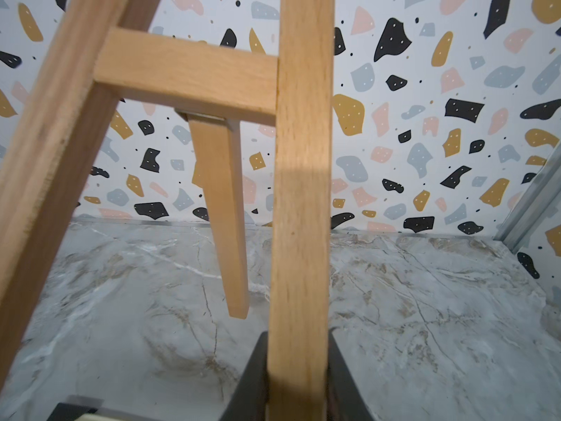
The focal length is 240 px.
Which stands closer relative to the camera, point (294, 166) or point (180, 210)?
point (294, 166)

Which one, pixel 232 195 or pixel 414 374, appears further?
pixel 414 374

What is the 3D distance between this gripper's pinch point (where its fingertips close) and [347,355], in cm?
20.9

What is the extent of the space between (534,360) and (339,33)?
1.398 ft

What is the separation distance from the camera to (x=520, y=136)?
0.327 meters

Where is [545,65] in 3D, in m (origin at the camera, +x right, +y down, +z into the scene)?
(0.337, -0.171, 0.277)

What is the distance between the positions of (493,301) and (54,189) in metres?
0.457

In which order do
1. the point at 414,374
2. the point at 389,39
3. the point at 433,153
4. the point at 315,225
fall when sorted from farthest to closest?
the point at 433,153
the point at 389,39
the point at 414,374
the point at 315,225

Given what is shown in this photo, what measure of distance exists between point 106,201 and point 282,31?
1.587 ft

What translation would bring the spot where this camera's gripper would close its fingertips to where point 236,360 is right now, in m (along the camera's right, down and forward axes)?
(-0.054, 0.103, 0.168)

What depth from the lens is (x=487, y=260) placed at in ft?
1.201

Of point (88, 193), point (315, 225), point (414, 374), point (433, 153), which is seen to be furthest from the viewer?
point (88, 193)

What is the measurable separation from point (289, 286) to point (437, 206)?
1.428 ft

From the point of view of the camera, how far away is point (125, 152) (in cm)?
39.2

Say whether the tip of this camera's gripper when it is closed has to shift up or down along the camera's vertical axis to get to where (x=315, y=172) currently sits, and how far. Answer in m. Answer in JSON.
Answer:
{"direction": "up", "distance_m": 0.062}

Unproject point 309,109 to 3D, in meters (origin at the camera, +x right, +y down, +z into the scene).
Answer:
(0.010, -0.032, 0.079)

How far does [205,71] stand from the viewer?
8.4cm

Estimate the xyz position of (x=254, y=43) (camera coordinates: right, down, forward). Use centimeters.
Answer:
(-3.2, -19.3, 29.5)

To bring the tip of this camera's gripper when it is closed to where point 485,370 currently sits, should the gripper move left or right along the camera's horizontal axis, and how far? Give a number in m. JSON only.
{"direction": "right", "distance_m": 0.223}

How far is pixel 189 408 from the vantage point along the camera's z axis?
9.16 inches

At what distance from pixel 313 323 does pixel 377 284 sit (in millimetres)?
301

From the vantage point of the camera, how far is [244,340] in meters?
0.279

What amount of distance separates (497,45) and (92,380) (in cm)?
57.3

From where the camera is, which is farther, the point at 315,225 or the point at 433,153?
the point at 433,153

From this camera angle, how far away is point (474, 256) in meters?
0.371

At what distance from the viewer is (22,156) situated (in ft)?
0.281

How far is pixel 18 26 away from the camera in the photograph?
0.304m
